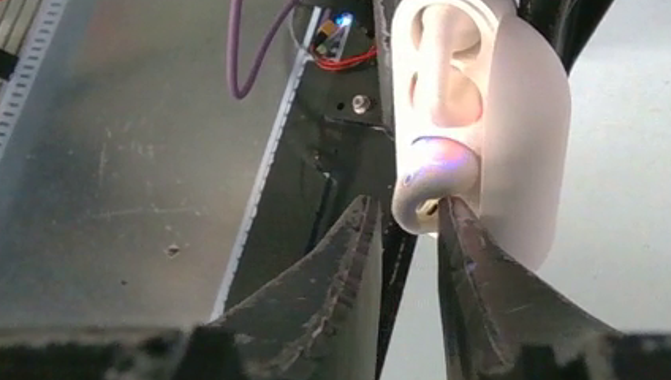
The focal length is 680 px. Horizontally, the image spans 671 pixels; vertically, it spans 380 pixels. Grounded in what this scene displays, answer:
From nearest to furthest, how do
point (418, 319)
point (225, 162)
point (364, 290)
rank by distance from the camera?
point (364, 290) → point (418, 319) → point (225, 162)

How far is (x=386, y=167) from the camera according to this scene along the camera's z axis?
1.621 ft

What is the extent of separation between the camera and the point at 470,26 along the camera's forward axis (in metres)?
0.125

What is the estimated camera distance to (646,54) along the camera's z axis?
0.419m

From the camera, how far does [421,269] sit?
0.467 m

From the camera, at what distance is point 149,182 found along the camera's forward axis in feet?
2.039

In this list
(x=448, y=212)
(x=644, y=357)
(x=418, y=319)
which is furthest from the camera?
(x=418, y=319)

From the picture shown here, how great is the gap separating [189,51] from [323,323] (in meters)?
0.598

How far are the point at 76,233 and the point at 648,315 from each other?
49.3 cm

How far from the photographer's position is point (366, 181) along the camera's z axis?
50.0cm

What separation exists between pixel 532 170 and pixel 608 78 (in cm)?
34.5

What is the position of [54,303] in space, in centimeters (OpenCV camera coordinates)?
(-24.4, 9.8, 64.0)

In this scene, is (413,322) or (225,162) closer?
(413,322)

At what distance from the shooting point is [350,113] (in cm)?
51.9

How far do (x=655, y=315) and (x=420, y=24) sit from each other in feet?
1.039

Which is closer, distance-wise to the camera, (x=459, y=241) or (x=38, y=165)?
(x=459, y=241)

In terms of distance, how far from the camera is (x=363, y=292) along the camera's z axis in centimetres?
9.7

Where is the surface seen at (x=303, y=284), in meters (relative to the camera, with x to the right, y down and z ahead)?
(-0.004, 0.013, 0.096)

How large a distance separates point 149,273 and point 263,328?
533 millimetres

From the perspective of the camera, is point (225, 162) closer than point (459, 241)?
No

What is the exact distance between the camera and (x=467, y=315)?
0.281ft

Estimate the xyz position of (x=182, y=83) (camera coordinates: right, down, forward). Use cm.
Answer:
(-13.8, -9.9, 63.7)
